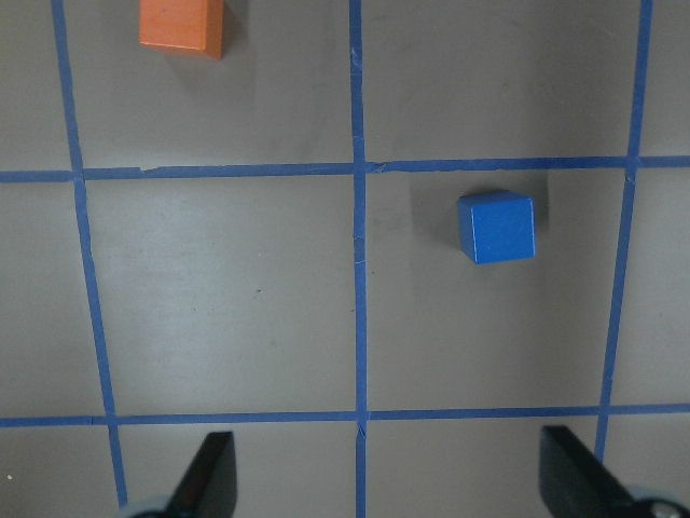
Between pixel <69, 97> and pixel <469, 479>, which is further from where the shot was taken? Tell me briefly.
Pixel <469, 479>, it's more distant.

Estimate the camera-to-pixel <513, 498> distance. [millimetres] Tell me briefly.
Maybe 518 mm.

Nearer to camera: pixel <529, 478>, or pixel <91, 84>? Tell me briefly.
Pixel <91, 84> sits closer.

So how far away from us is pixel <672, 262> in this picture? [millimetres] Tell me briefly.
Maybe 457 mm.

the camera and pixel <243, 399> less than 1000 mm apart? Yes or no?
yes

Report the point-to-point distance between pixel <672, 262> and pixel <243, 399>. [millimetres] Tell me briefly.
Straight line: 423 mm.

